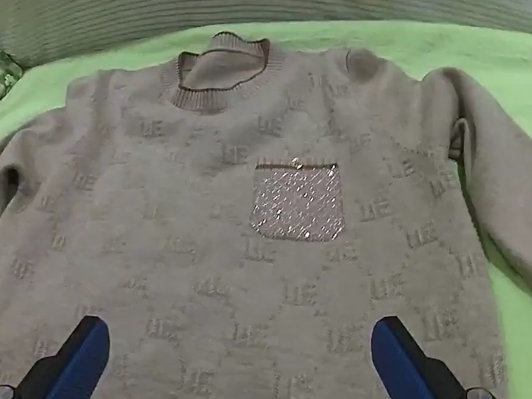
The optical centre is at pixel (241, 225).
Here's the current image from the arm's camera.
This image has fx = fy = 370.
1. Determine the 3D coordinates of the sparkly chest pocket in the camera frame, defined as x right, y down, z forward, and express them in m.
0.045, -0.011, 0.271
